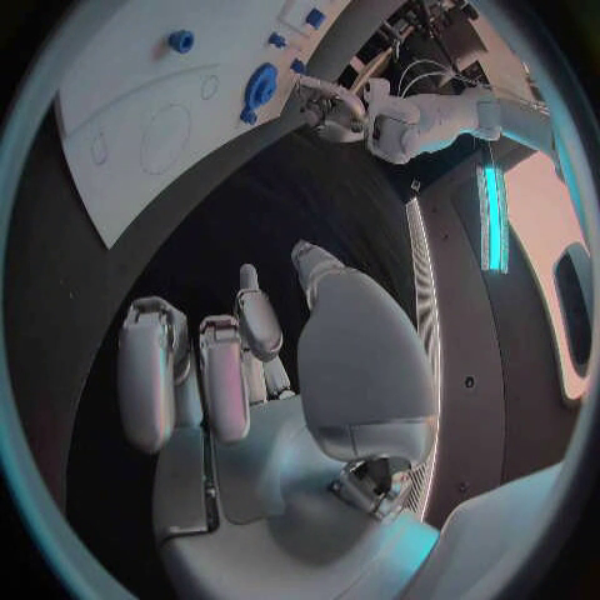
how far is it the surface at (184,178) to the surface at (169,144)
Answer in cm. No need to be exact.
approximately 8 centimeters
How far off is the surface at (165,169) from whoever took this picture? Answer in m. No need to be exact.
approximately 0.13 meters
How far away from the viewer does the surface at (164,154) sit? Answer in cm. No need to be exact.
approximately 12 centimeters
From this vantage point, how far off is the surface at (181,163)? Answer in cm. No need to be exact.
approximately 15 centimeters
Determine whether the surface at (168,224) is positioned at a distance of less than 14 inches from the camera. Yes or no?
yes
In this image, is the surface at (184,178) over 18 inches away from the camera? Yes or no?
no
